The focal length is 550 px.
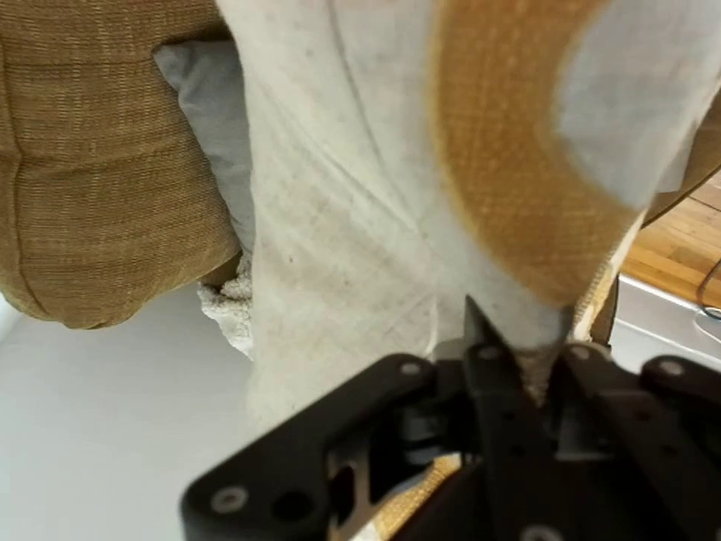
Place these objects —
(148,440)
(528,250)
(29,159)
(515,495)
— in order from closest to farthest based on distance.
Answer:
(515,495)
(528,250)
(29,159)
(148,440)

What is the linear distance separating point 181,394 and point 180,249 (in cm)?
56.7

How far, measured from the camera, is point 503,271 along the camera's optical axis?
0.467ft

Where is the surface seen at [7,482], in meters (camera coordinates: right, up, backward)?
(-0.607, -0.366, -0.996)

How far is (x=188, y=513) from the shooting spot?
8.1cm

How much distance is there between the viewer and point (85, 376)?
43.64 inches

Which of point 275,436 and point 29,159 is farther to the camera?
point 29,159

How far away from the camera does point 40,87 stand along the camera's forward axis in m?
0.489

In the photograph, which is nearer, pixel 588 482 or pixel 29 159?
pixel 588 482

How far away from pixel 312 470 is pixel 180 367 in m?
1.130

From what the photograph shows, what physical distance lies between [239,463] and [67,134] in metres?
0.515

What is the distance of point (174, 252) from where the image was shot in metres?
0.646

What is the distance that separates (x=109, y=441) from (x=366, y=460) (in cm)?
109.4

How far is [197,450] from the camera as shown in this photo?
3.533ft

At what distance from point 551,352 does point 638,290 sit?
1.717 metres

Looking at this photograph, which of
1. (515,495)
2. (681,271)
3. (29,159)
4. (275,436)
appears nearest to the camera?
(515,495)

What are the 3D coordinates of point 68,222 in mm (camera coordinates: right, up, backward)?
(-285, 48, -564)

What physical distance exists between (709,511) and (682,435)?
0.069ft

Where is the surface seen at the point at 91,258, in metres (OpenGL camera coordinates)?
(-0.277, 0.013, -0.591)

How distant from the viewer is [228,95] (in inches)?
21.21

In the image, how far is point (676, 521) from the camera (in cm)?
7.1

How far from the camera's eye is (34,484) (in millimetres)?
1002
